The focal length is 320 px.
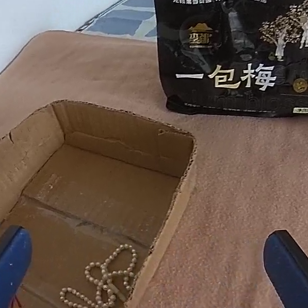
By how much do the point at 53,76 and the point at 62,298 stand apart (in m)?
0.347

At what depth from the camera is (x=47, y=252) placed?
260mm

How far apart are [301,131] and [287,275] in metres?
0.288

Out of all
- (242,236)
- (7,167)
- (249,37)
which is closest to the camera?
(242,236)

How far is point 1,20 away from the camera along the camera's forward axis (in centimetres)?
45.9

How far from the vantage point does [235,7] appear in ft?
0.955

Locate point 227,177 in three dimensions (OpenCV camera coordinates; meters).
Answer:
(0.072, 0.023, 0.307)

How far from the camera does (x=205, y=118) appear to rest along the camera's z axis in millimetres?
369

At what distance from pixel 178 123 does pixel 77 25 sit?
410 millimetres

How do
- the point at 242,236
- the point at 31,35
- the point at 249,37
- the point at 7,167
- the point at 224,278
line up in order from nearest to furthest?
the point at 224,278
the point at 242,236
the point at 7,167
the point at 249,37
the point at 31,35

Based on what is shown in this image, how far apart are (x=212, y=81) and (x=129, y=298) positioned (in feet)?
0.813

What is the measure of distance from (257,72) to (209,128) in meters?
0.083

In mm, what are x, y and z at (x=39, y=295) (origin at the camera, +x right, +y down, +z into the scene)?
(-93, 117, 232)

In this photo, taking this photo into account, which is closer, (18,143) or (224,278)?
(224,278)

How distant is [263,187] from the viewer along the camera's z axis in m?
0.293

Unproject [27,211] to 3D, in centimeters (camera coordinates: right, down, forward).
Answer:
(-12.3, 5.7, 29.0)

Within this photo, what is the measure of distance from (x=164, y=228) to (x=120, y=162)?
0.132 m

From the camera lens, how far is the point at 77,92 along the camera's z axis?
428 millimetres

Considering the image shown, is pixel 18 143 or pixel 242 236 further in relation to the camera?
pixel 18 143

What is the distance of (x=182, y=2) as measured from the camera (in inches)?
11.70

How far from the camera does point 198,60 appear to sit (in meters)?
0.329

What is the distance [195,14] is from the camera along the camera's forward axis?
30.4 centimetres

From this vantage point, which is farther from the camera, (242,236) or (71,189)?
(71,189)
